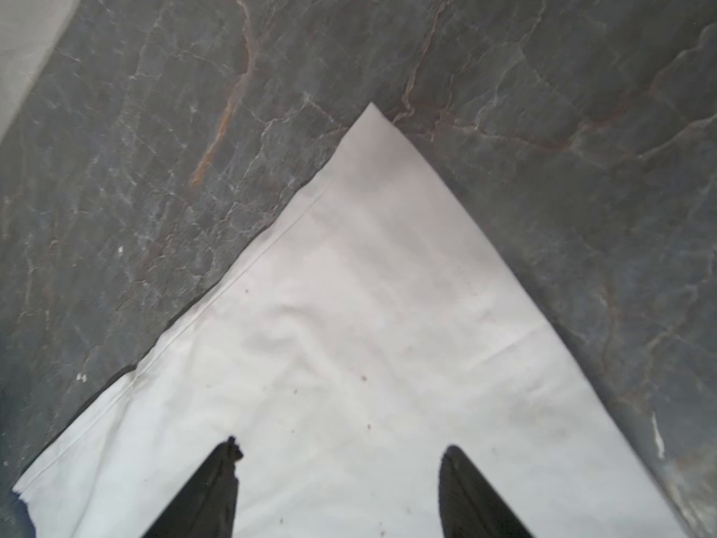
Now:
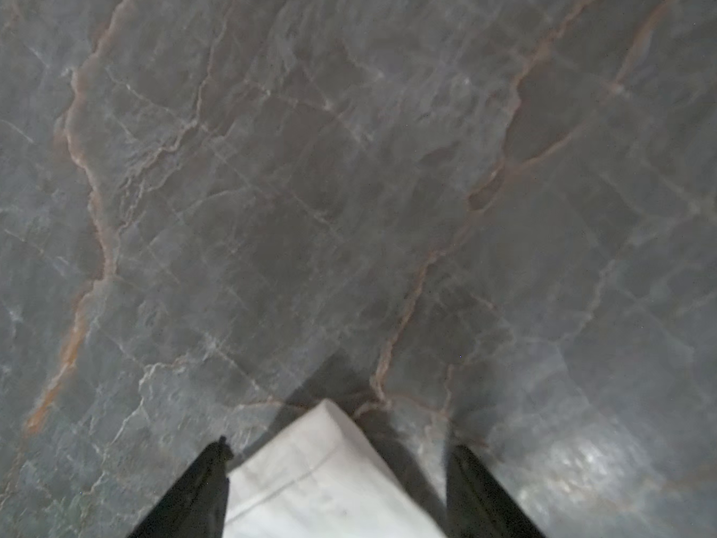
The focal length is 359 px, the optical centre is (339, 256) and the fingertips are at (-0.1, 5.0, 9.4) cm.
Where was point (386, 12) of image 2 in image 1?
out of view
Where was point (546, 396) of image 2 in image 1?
[512, 80]
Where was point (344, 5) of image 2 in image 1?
out of view
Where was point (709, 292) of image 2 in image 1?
out of view
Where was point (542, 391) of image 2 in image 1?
[510, 77]
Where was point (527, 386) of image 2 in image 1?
[500, 76]
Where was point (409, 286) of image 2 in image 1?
[427, 29]
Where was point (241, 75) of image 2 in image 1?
out of view
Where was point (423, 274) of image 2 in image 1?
[436, 18]
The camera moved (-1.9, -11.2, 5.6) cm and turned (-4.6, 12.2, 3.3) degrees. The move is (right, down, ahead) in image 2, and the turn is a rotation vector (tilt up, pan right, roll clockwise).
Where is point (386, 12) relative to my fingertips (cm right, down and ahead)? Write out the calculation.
In image 1: out of view, so can't triangulate
Depth by eye ≈ 8.7 cm
Right of the camera ≈ 1.2 cm
Down from the camera ≈ -5.5 cm
From the fingertips = (right, down, depth) - fingertips = (1.2, -5.5, 8.7) - (-0.1, 5.0, 9.4) = (1.3, -10.5, -0.7) cm
Between the fingers? no
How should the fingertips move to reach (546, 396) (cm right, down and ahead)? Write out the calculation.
In image 1: (512, 80)
Lens distortion: small, but non-square pixels can throw off triangulation
Depth by eye ≈ 9.0 cm
Right of the camera ≈ 5.2 cm
Down from the camera ≈ 3.3 cm
From the fingertips = (right, down, depth) - fingertips = (5.2, 3.3, 9.0) - (-0.1, 5.0, 9.4) = (5.3, -1.7, -0.4) cm
Between the fingers? no
